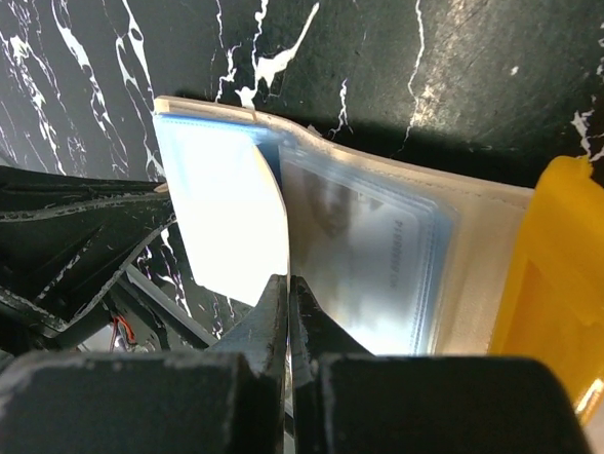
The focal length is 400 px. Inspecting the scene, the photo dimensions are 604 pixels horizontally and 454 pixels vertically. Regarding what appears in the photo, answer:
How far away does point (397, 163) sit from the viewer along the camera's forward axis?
12.0cm

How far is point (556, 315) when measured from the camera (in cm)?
6.9

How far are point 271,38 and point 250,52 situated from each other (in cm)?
1.1

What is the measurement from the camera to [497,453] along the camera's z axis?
0.098 feet

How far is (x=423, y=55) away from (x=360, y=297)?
84 mm

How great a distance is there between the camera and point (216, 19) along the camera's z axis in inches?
5.46

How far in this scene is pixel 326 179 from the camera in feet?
0.442

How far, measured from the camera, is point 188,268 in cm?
26.1

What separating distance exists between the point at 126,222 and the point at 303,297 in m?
0.120

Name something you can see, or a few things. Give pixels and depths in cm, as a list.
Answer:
- card holder (476, 270): 11.2 cm
- orange tray (558, 281): 6.4 cm

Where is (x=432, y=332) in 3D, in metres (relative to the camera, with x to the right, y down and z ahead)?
(0.044, 0.035, 0.135)

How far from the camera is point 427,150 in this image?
0.373ft

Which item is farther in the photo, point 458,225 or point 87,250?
point 87,250

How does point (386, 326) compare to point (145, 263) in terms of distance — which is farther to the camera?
point (145, 263)

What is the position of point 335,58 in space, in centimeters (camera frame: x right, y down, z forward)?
(1.0, -4.9, 11.8)

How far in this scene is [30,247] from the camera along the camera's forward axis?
0.171m

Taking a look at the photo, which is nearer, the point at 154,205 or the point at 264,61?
the point at 264,61
